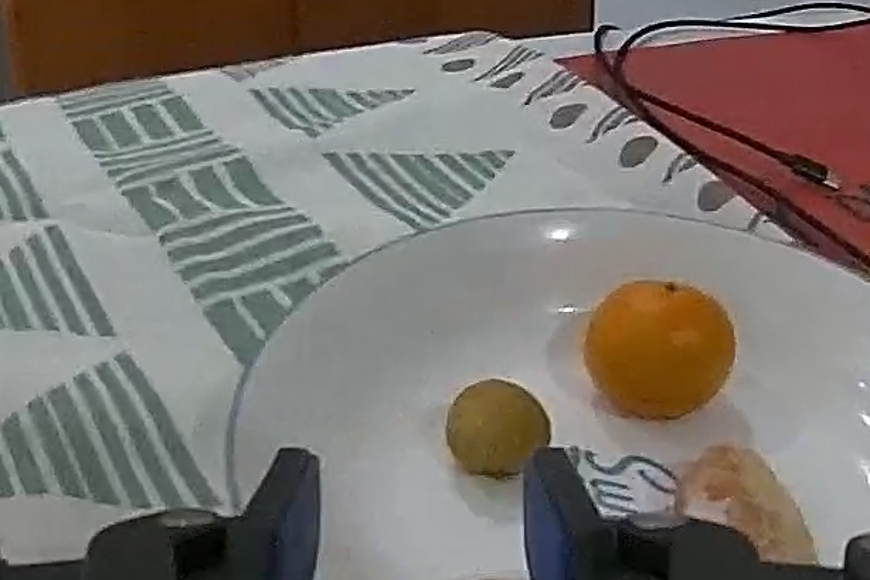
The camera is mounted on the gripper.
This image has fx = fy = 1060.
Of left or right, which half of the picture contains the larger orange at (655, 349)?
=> right
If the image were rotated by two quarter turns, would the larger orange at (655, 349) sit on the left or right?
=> left
